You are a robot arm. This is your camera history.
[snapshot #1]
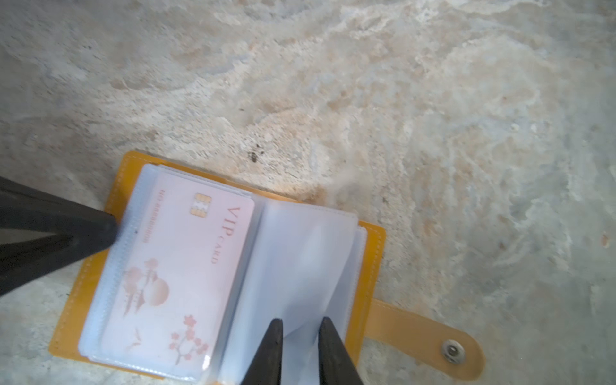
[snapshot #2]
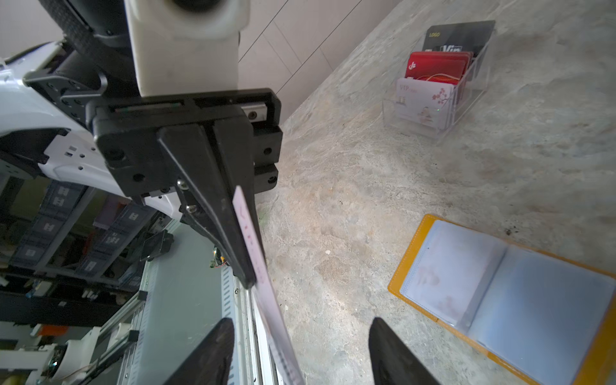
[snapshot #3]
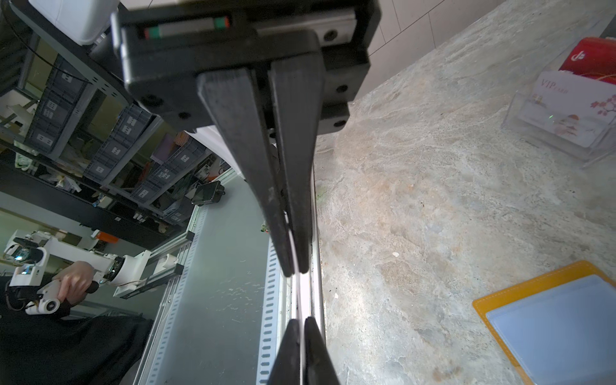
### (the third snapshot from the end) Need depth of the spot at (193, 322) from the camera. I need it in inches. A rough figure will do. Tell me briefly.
About 4 in.

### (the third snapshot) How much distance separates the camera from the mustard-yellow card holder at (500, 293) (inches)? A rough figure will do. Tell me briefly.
9 in.

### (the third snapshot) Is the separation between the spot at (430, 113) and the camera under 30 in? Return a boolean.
true

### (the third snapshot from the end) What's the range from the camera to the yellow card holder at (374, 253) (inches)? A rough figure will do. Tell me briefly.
Roughly 5 in.

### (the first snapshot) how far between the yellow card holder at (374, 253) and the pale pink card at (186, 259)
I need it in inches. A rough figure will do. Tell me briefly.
Approximately 4 in.

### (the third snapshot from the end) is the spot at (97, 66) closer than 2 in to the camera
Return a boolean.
false

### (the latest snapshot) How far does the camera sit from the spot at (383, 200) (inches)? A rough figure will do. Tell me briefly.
The spot at (383, 200) sits about 15 in away.

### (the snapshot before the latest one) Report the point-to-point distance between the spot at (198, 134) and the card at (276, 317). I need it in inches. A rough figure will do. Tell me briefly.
That's roughly 3 in.

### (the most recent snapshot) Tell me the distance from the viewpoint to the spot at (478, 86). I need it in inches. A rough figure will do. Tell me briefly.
Approximately 15 in.

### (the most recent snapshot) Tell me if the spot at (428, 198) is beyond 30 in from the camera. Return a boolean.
false

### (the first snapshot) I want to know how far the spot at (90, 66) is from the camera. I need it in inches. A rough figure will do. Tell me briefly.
It's about 5 in away.

